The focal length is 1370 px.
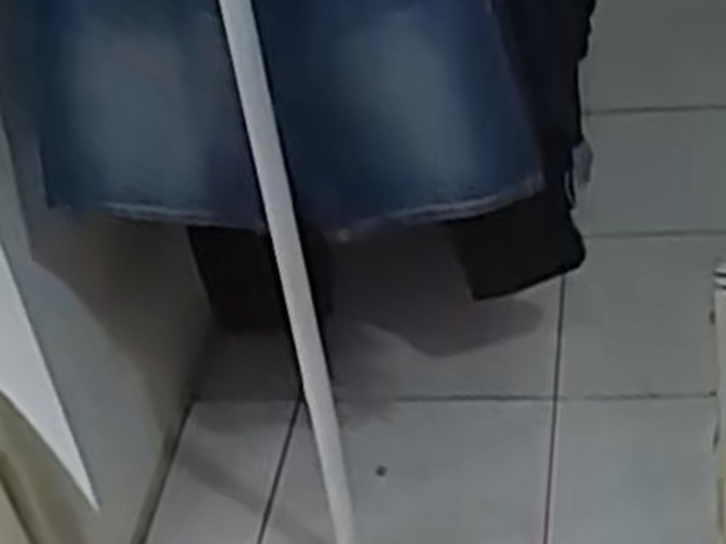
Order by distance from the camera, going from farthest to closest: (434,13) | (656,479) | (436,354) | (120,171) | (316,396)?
(436,354), (656,479), (316,396), (120,171), (434,13)

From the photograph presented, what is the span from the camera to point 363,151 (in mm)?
1426

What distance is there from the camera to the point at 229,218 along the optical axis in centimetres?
150.6

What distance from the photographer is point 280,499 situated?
1.899 meters

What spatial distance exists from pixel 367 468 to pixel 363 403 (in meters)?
0.146

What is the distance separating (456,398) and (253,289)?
14.45 inches

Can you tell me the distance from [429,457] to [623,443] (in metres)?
0.287

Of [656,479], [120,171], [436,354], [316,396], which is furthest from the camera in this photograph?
[436,354]

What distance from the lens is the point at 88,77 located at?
1.443 m

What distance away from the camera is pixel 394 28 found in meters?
1.331

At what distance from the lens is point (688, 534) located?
1.818 metres

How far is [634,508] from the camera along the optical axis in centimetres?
187.8

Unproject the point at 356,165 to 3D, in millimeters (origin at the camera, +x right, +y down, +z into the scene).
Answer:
(-7, -111, 1437)

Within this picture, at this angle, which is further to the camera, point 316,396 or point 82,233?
point 316,396

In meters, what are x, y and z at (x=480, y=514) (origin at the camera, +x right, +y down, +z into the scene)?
(0.164, 0.338, 1.932)

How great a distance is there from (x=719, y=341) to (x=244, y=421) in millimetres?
1053

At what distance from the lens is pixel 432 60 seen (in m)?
1.347

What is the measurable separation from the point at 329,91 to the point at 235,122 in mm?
113

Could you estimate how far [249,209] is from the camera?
1.488 meters

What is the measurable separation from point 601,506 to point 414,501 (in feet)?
0.863

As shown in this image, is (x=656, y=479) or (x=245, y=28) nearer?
(x=245, y=28)

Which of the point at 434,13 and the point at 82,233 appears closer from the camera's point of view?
the point at 434,13

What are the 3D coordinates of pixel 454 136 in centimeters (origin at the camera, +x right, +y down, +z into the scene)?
(9.4, -13.9, 140.8)
